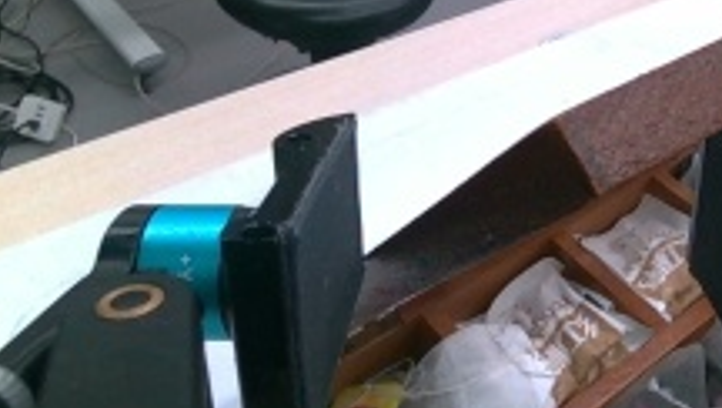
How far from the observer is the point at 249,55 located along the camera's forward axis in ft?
5.490

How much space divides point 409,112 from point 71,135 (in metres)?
1.214

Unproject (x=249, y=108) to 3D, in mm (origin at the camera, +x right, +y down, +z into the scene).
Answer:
(-64, -57, 439)

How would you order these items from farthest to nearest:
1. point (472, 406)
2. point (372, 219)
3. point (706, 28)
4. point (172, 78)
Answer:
point (172, 78) → point (706, 28) → point (372, 219) → point (472, 406)

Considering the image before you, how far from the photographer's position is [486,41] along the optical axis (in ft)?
1.624

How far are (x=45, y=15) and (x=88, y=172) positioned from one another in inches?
61.49

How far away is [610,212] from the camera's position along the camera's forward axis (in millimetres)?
286

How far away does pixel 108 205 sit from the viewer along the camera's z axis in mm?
374

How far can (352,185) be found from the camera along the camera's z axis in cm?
11.3

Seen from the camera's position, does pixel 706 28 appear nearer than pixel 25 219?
No

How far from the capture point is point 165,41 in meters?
1.709

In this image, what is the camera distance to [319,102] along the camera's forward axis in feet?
1.455

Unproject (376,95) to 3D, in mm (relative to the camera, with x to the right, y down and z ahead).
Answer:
(10, -68, 450)

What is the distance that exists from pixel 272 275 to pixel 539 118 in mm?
356

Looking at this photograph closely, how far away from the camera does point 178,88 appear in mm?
1587

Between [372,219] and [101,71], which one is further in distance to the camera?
[101,71]

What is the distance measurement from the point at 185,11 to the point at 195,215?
1823 millimetres

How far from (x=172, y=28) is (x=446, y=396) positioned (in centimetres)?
165.5

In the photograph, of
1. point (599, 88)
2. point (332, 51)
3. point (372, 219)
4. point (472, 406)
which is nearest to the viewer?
point (472, 406)

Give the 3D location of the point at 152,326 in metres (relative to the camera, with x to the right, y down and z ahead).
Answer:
(-0.019, 0.011, 0.070)

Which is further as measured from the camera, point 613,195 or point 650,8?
point 650,8

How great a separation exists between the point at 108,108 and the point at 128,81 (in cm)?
9.3

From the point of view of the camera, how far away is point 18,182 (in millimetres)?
396
